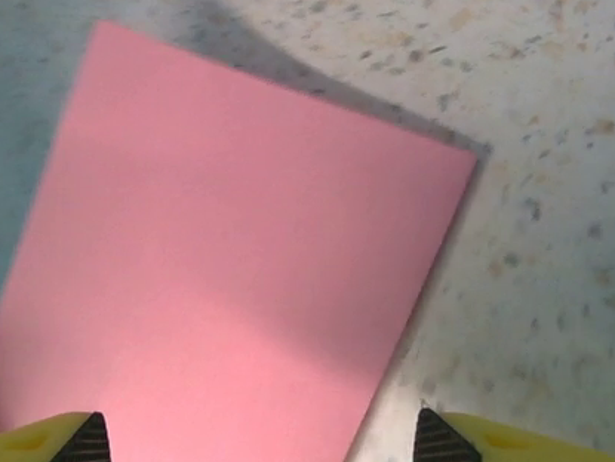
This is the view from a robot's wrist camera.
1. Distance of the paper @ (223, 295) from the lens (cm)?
13.4 cm.
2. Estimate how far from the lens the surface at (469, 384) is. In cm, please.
12.2 cm.
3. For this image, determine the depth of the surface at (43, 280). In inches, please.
5.6 in.
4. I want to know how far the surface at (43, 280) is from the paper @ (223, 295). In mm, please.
48 mm.
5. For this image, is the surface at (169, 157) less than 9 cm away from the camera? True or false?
False.
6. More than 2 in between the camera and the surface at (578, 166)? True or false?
True.
